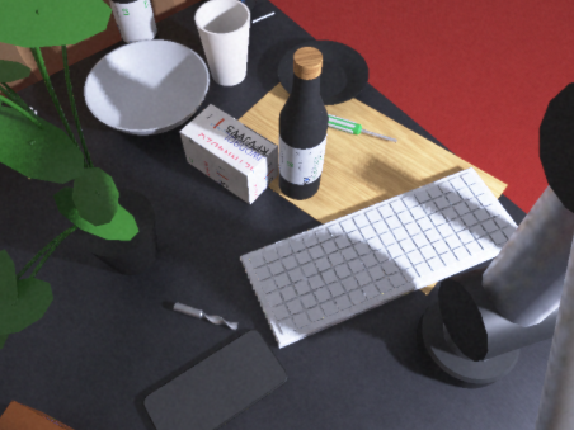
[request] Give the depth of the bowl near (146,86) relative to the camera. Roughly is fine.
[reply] 82 centimetres
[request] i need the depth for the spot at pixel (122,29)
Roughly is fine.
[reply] 80 centimetres
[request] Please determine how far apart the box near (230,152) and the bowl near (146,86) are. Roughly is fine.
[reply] 25 centimetres
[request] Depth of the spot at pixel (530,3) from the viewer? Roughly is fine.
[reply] 222 centimetres
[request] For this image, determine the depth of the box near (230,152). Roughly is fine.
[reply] 67 centimetres
